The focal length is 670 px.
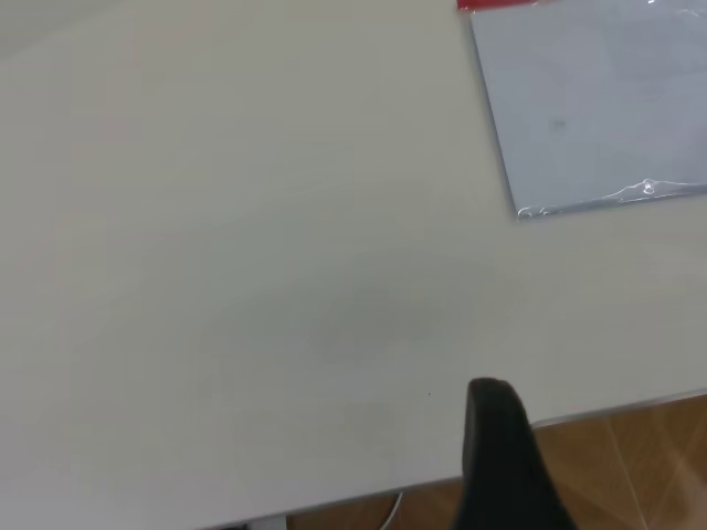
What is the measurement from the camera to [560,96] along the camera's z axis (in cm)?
57.4

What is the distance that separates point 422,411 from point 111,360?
9.21 inches

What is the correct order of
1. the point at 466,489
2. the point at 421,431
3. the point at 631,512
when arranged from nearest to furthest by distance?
1. the point at 466,489
2. the point at 421,431
3. the point at 631,512

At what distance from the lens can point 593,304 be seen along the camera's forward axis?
1.639 ft

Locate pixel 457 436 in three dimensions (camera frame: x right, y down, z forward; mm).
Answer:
(14, 24, 101)

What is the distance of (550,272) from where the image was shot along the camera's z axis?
512 mm

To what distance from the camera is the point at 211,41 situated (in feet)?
2.077

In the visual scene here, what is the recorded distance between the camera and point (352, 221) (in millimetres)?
543

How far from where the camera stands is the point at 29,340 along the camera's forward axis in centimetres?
52.0

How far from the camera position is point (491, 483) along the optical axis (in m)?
0.089

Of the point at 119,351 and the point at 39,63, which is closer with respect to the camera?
the point at 119,351

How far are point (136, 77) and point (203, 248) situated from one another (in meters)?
0.194

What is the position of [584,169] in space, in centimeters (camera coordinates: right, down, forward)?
(17.9, -8.3, 54.4)

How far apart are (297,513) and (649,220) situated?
1.113 ft

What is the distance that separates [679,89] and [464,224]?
218 millimetres

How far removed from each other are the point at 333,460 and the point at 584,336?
0.658ft

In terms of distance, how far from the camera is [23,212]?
1.869ft

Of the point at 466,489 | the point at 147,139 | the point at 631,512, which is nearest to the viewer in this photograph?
the point at 466,489

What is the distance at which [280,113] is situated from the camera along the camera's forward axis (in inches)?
23.33

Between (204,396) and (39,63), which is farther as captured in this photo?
(39,63)

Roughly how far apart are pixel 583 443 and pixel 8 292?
1.138 m

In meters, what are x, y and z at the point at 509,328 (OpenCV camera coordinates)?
(0.109, 0.041, 0.497)

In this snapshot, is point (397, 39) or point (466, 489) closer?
point (466, 489)
